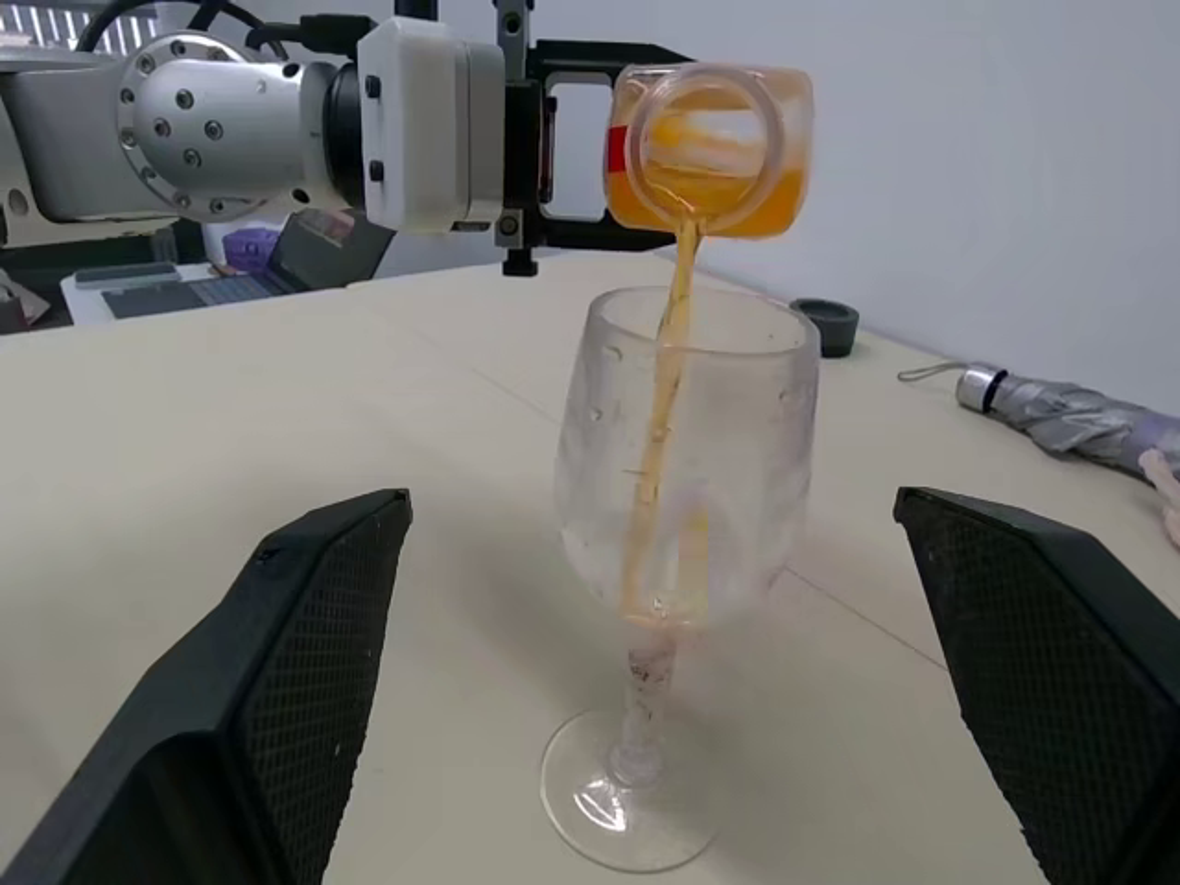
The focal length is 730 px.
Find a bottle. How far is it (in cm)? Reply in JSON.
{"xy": [707, 139], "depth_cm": 17.1}
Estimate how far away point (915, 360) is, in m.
0.643
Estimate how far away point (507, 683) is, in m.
0.299
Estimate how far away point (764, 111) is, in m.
0.167
